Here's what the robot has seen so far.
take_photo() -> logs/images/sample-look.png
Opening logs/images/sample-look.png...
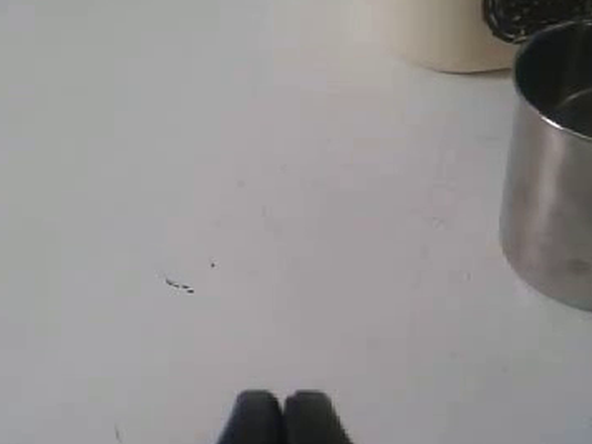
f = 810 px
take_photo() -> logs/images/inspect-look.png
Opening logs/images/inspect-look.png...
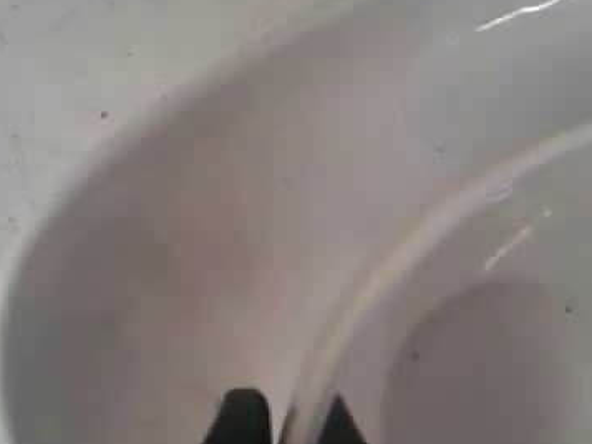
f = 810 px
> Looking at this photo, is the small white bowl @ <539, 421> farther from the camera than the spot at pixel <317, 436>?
Yes
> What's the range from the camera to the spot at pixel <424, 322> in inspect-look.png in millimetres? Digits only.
155
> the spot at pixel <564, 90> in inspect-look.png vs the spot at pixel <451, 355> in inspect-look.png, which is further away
spot at pixel <564, 90> in inspect-look.png
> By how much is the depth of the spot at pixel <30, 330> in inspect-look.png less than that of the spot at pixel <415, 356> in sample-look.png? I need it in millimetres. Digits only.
151
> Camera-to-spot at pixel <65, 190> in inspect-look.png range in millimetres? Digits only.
147
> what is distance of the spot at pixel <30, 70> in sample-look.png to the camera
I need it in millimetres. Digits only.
473
